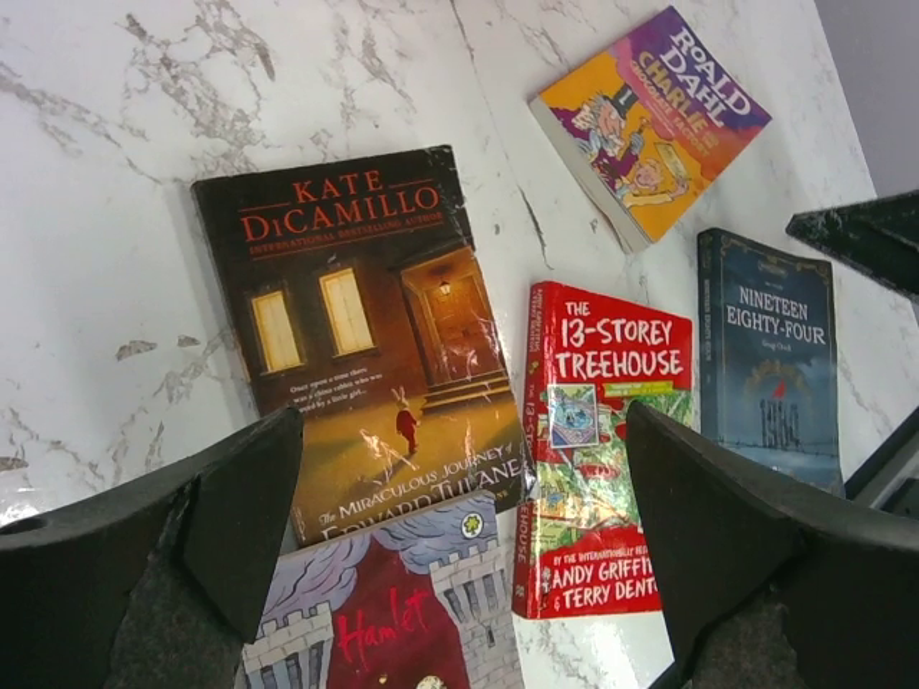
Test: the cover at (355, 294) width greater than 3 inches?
Yes
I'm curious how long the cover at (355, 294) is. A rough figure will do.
7 inches
